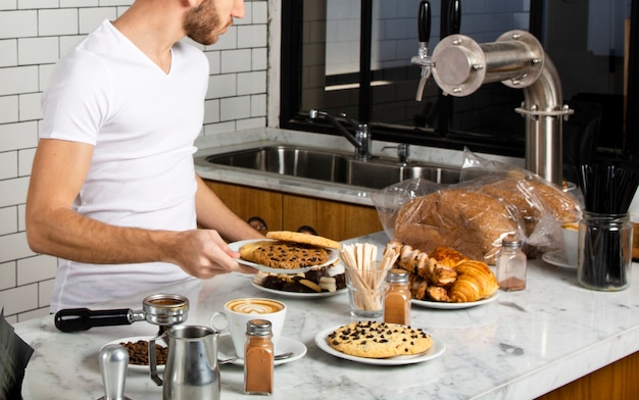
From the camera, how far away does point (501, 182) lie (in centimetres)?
293

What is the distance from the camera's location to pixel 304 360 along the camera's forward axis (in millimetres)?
1977

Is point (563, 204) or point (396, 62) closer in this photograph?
point (563, 204)

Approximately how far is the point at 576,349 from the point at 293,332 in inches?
22.6

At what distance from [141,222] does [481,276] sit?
86cm

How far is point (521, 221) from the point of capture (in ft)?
9.08

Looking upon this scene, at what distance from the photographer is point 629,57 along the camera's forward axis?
376 centimetres

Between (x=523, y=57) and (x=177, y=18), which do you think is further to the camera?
(x=523, y=57)

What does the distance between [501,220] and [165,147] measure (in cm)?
89

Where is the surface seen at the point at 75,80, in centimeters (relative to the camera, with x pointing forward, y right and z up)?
(238, -56, 27)

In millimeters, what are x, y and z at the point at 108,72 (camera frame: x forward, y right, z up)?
(2449, -496, 299)

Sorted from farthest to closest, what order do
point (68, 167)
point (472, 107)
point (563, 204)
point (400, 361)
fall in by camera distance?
point (472, 107), point (563, 204), point (68, 167), point (400, 361)

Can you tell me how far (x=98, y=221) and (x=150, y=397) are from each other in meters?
0.64

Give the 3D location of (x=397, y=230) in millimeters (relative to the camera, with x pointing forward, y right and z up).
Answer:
(2836, 213, -82)

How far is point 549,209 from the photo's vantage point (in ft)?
9.34

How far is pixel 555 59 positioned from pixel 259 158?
1.45 m

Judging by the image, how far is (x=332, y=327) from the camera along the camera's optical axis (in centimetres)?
215

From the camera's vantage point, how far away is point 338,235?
3854mm

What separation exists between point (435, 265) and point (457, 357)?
0.41 metres

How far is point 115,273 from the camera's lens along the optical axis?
256 cm

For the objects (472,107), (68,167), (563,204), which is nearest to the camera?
(68,167)

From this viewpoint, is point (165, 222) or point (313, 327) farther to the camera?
point (165, 222)

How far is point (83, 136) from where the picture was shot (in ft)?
7.69
